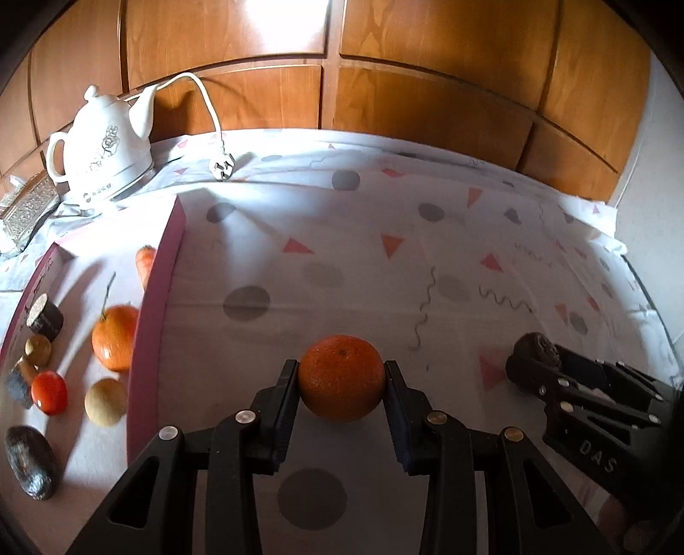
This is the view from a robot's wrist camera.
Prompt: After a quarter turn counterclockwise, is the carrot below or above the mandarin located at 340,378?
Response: below

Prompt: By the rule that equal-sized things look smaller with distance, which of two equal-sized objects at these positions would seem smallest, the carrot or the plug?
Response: the plug

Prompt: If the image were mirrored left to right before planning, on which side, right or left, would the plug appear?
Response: right

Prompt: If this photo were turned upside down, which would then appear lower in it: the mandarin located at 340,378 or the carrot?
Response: the carrot

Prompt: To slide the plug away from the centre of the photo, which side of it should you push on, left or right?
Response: right

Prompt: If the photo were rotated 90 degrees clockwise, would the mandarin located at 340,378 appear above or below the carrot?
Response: below

